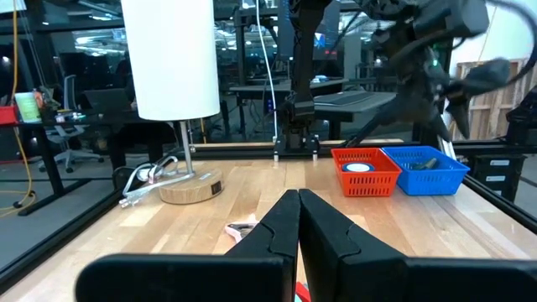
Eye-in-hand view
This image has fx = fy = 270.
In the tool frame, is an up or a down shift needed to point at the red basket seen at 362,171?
down
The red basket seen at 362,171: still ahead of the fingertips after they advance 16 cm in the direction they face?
yep
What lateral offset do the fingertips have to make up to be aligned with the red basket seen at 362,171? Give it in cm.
right 16.3
